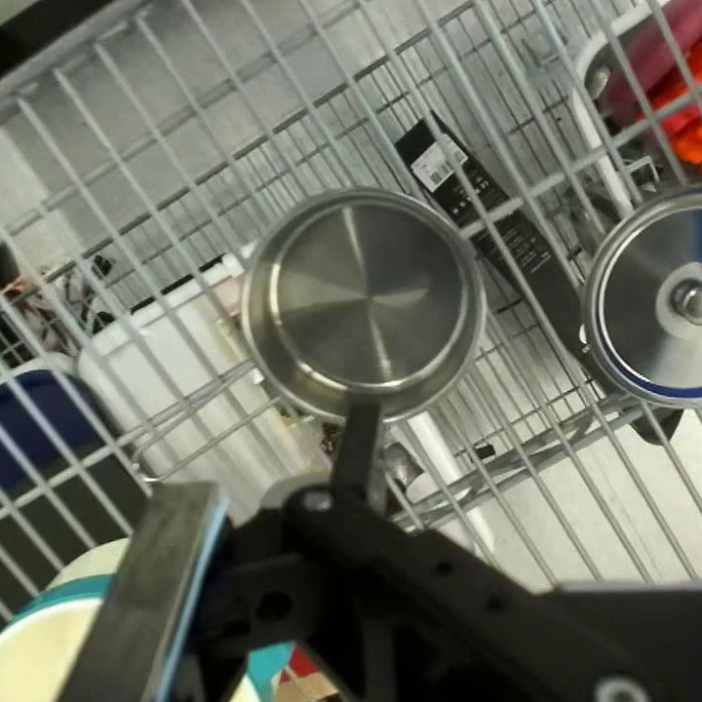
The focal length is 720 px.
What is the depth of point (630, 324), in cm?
32.5
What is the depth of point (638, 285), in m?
0.321
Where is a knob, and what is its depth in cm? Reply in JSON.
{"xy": [699, 302], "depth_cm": 31.7}
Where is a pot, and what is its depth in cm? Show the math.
Position in the image: (366, 297)
Edges: (241, 310), (483, 297)
Span in pixels = √((483 - 241)² + (310 - 297)²) = 242 px
Physical span ≈ 10.3 cm
Distance from the camera = focal length × physical span / span in pixels = 720 × 10.3 / 242 = 30.6 cm
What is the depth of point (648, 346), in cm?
32.6
